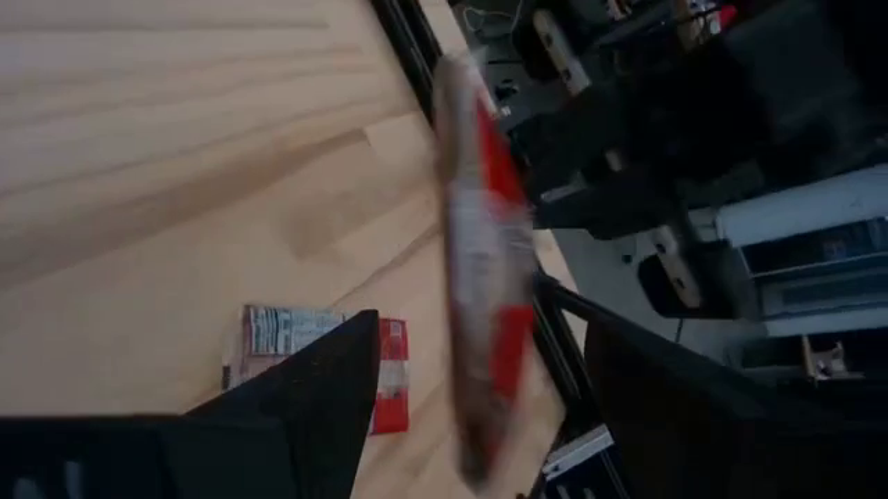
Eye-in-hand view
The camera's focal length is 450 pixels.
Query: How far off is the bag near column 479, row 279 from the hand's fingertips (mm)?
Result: 15
